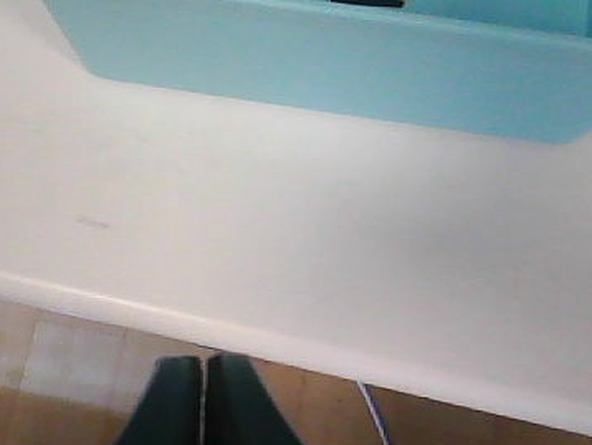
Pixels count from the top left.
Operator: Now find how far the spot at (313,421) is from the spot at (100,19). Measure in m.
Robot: 0.904 m
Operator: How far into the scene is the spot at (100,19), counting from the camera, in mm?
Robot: 294 mm
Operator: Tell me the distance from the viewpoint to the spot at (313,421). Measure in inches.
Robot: 44.2 in
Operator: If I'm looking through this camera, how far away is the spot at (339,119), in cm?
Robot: 36.7 cm
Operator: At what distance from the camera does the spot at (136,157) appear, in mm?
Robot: 354 mm
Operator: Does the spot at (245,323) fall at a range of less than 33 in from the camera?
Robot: yes
